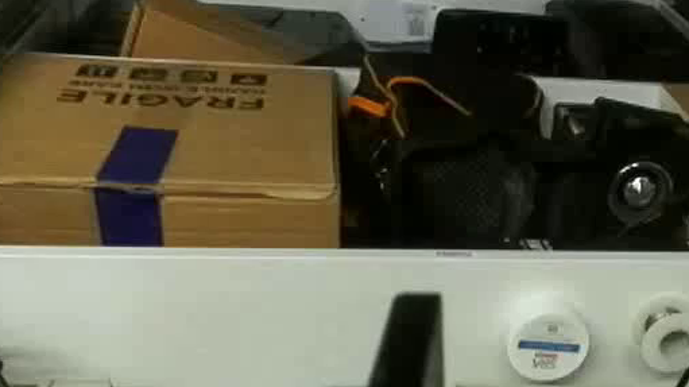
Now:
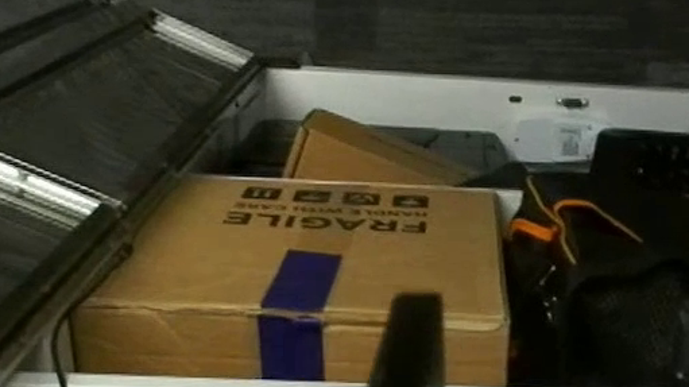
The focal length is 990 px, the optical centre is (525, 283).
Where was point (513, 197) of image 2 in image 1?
[351, 75]
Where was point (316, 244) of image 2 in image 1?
[152, 121]
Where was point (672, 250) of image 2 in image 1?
[497, 123]
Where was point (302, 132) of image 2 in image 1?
[138, 10]
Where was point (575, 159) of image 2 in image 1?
[419, 39]
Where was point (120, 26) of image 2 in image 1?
out of view
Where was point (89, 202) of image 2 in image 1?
out of view
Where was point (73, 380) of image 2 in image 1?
out of view
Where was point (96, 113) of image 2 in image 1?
out of view
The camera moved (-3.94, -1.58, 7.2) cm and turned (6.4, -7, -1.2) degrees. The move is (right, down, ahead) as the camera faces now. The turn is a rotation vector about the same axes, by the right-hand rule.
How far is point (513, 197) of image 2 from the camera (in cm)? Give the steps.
Match in image 1: (351, 75)
Lens distortion: small
Without the rotation = (351, 75) rotated by (-6.4, 7, 1.2) degrees = (479, 188)
Shift in x = 479 - 513 = -34 px
Pixels from centre = 479 - 525 = -46 px
Depth = (focal length * move right - pixels from centre * move ahead) / shift = (990 * (-3.94) - (-46) * 7.2) / (-34) = (-3900.6 - (-331.2)) / (-34) = -3569.4 / (-34) = 105.0 cm
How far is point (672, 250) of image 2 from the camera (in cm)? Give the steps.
Match in image 1: (497, 123)
Lens distortion: small
Without the rotation = (497, 123) rotated by (-6.4, 7, 1.2) degrees = (620, 235)
Shift in x = 620 - 672 = -52 px
Pixels from centre = 620 - 525 = 95 px
Depth = (focal length * move right - pixels from centre * move ahead) / shift = (990 * (-3.94) - 95 * 7.2) / (-52) = (-3900.6 - 684) / (-52) = -4584.6 / (-52) = 88.2 cm
